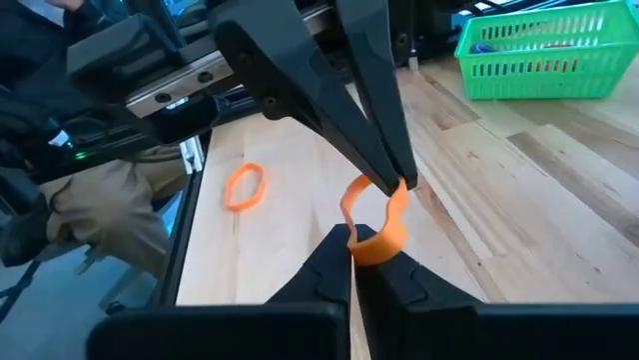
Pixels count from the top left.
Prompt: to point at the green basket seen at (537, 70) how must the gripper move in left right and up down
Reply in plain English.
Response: 19.4cm to the right and 4.5cm up in the end effector's frame.

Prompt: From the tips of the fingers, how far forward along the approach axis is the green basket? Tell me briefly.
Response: Around 23.4cm forward.

